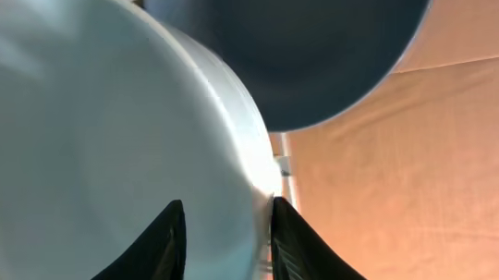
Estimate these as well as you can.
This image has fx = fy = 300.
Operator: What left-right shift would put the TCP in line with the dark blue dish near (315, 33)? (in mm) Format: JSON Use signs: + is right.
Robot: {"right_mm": 69}
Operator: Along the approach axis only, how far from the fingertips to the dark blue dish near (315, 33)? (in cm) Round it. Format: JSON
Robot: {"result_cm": 15}
